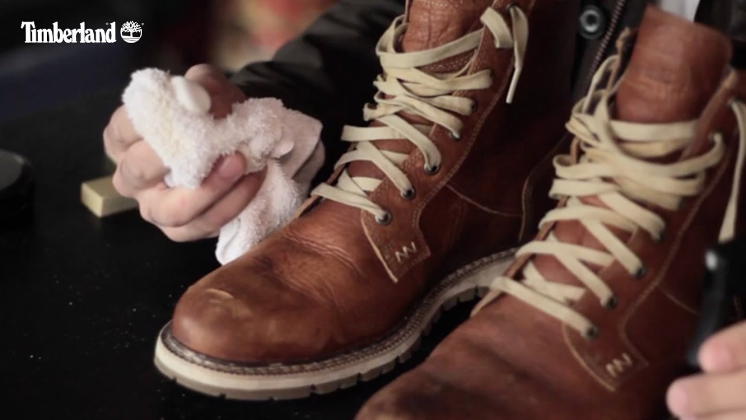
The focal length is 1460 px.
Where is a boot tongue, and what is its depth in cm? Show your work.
Position in the image: (655, 98)
Edge pixels: (552, 279), (697, 26)
Apparent size = sqrt((697 - 552)^2 + (279 - 26)^2) = 292 px
Physical size ≈ 16.4 cm
Depth = focal length * physical size / apparent size = 1460 * 16.4 / 292 = 82.0 cm
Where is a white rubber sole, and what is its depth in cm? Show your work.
Position in the image: (331, 366)
Edge pixels: (176, 381), (510, 262)
Apparent size = sqrt((510 - 176)^2 + (381 - 262)^2) = 355 px
Physical size ≈ 21.8 cm
Depth = focal length * physical size / apparent size = 1460 * 21.8 / 355 = 89.7 cm
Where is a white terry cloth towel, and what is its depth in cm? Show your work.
Position in the image: (227, 136)
Edge pixels: (130, 85), (303, 197)
Apparent size = sqrt((303 - 130)^2 + (197 - 85)^2) = 206 px
Physical size ≈ 13.7 cm
Depth = focal length * physical size / apparent size = 1460 * 13.7 / 206 = 97.1 cm
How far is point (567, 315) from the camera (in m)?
0.83
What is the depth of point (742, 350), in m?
0.75
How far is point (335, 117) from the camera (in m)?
1.10
